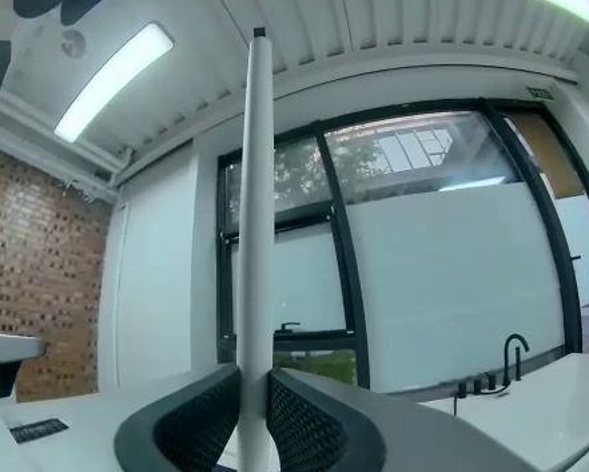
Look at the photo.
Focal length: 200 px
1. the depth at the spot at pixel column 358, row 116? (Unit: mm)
Close to 1900mm.
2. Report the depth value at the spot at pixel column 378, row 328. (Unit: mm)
About 1294mm.
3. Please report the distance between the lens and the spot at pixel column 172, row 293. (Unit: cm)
That's 135.2cm.
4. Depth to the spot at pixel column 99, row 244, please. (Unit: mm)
1888mm, roughly.
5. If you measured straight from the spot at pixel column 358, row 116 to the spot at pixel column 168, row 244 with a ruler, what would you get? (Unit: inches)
Straight line: 84.7in.
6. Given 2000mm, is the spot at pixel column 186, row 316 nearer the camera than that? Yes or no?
yes
